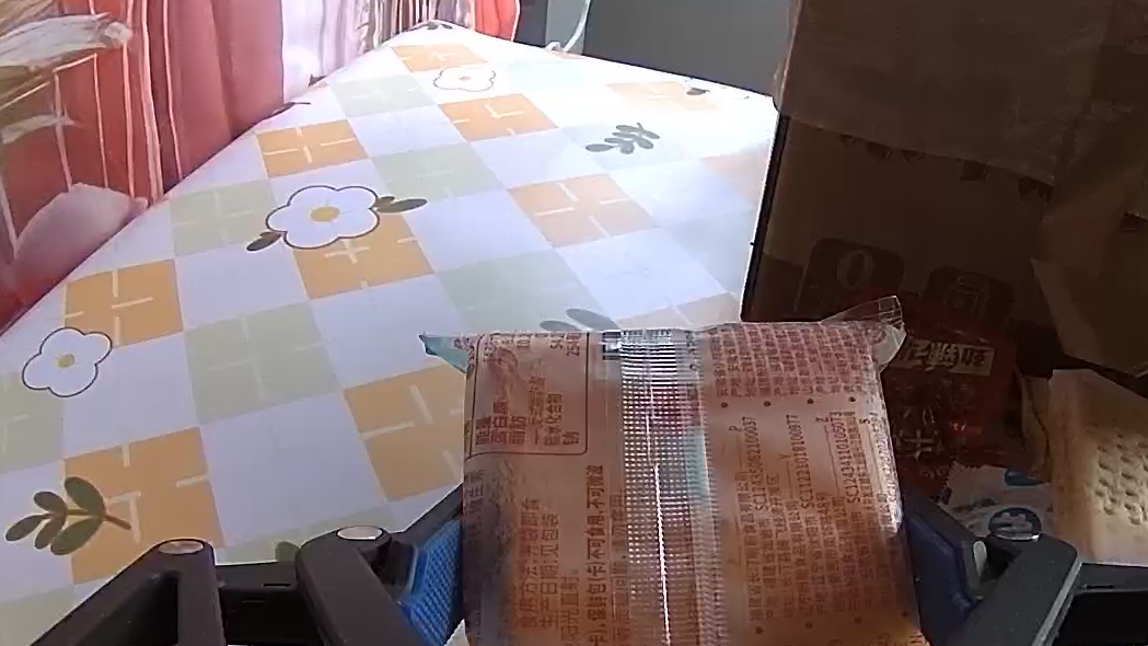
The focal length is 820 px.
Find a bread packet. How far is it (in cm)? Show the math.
Position in the image: (683, 499)
Edge pixels: (464, 547), (898, 525)
Apparent span = √((898 - 464)² + (547 - 525)²) = 435 px
Physical span ≈ 6.9 cm
Distance = focal length × physical span / apparent span = 820 × 6.9 / 435 = 13.0 cm
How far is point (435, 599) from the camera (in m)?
0.11
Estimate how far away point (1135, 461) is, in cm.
22.9
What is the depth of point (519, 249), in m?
0.36
